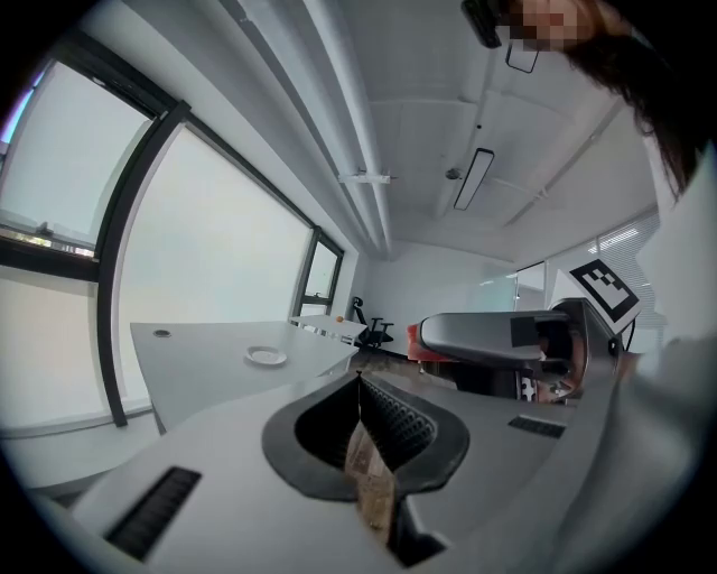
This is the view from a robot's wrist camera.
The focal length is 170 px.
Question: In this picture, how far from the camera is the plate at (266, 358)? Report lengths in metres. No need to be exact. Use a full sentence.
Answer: By my estimate, the plate at (266, 358) is 0.5 meters from the camera.

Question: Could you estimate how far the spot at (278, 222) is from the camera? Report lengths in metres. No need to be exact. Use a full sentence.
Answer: The camera sees the spot at (278, 222) at a depth of 1.4 meters.

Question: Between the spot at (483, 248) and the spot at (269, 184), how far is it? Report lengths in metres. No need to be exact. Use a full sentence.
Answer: The straight-line distance between the spot at (269, 184) and the spot at (483, 248) is 4.0 meters.

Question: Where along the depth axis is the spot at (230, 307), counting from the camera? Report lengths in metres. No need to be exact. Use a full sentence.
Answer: Seen from the camera, the spot at (230, 307) lies at a depth of 1.1 meters.

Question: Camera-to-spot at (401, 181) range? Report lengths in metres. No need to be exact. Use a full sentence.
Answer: Measured from the camera, the spot at (401, 181) is 2.8 meters away.

